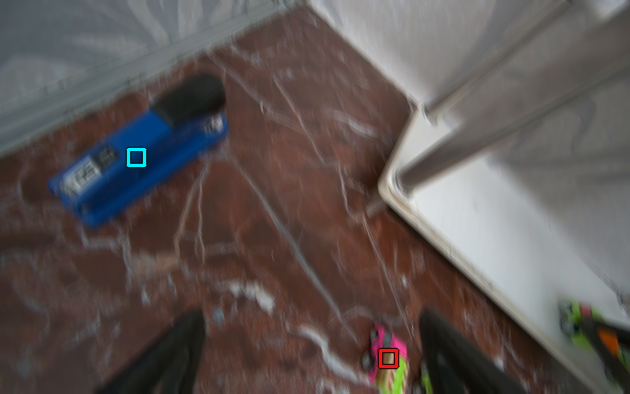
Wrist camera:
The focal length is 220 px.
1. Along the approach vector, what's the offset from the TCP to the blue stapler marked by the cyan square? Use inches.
4.0 inches
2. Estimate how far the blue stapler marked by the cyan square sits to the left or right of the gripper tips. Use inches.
5.2 inches left
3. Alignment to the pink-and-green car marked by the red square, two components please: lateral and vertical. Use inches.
2.8 inches right / 5.1 inches down
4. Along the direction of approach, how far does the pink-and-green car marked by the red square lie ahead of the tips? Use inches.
2.3 inches
